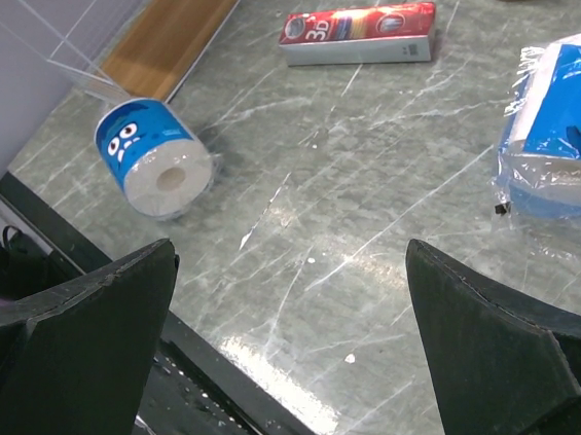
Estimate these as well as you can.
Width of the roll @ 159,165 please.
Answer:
9.8 centimetres, roughly.
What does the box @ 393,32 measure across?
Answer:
Something like 6.8 centimetres.
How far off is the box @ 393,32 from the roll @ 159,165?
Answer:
Somewhere around 30.9 centimetres.
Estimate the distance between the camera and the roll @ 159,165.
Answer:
I'd estimate 44.3 centimetres.
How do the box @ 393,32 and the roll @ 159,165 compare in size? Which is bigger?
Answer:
The box is the bigger object.
